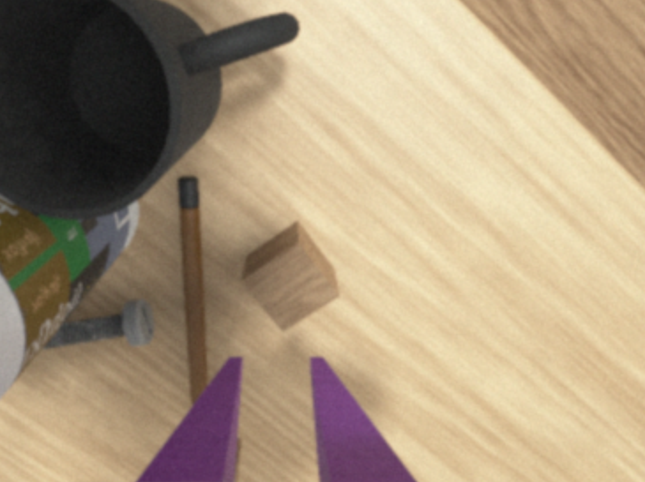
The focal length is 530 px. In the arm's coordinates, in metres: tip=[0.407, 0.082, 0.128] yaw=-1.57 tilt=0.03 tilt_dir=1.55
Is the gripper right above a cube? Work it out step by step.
Cube: pixel (290, 278)
Going straight down, the gripper lands at: (279, 301)
Offset right in the image ≈ 0.005 m
Offset up in the image ≈ 0.011 m
Image right, in the arm's axes = (cos(yaw), sin(yaw)) = (cos(-1.57), sin(-1.57)) = (0.001, -1.000)
Image up, in the arm's axes = (-sin(yaw), cos(yaw)) = (1.000, 0.001)
Move = offset right × image right + offset up × image up = 0.005 × (0.001, -1.000) + 0.011 × (1.000, 0.001) = (0.011, -0.005) m
Target = tip + move = (0.407, 0.082) + (0.011, -0.005) = (0.418, 0.077) m
Distance to move = √(0.011² + (-0.005)²) = 0.012 m
Lined up (within 0.02 m)? 0.012 < 0.02, so yes
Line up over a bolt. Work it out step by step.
Bolt: pixel (108, 327)
Going straight down, the gripper lands at: (279, 301)
Offset right in the image ≈ -0.084 m
Offset up in the image ≈ -0.023 m
Image right, in the arm's axes = (cos(yaw), sin(yaw)) = (cos(-1.57), sin(-1.57)) = (0.001, -1.000)
Image up, in the arm's axes = (-sin(yaw), cos(yaw)) = (1.000, 0.001)
Move = offset right × image right + offset up × image up = -0.084 × (0.001, -1.000) + (-0.023) × (1.000, 0.001) = (-0.023, 0.084) m
Target = tip + move = (0.407, 0.082) + (-0.023, 0.084) = (0.384, 0.166) m
Distance to move = √((-0.023)² + 0.084²) = 0.087 m
Lined up already (within 0.02 m)? 0.087 ≥ 0.02, so no
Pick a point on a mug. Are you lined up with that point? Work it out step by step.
Mug: pixel (82, 87)
Going straight down, the gripper lands at: (279, 301)
Offset right in the image ≈ -0.088 m
Offset up in the image ≈ 0.090 m
Image right, in the arm's axes = (cos(yaw), sin(yaw)) = (cos(-1.57), sin(-1.57)) = (0.001, -1.000)
Image up, in the arm's axes = (-sin(yaw), cos(yaw)) = (1.000, 0.001)
Move = offset right × image right + offset up × image up = -0.088 × (0.001, -1.000) + 0.090 × (1.000, 0.001) = (0.090, 0.088) m
Target = tip + move = (0.407, 0.082) + (0.090, 0.088) = (0.497, 0.170) m
Distance to move = √(0.090² + 0.088²) = 0.126 m
Lined up (within 0.02 m)? 0.126 ≥ 0.02, so no
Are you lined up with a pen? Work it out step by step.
Pen: pixel (193, 283)
Going straight down, the gripper lands at: (279, 301)
Offset right in the image ≈ -0.042 m
Offset up in the image ≈ -0.002 m
Image right, in the arm's axes = (cos(yaw), sin(yaw)) = (cos(-1.57), sin(-1.57)) = (0.001, -1.000)
Image up, in the arm's axes = (-sin(yaw), cos(yaw)) = (1.000, 0.001)
Move = offset right × image right + offset up × image up = -0.042 × (0.001, -1.000) + (-0.002) × (1.000, 0.001) = (-0.002, 0.042) m
Target = tip + move = (0.407, 0.082) + (-0.002, 0.042) = (0.405, 0.124) m
Distance to move = √((-0.002)² + 0.042²) = 0.042 m
Lined up (within 0.02 m)? 0.042 ≥ 0.02, so no
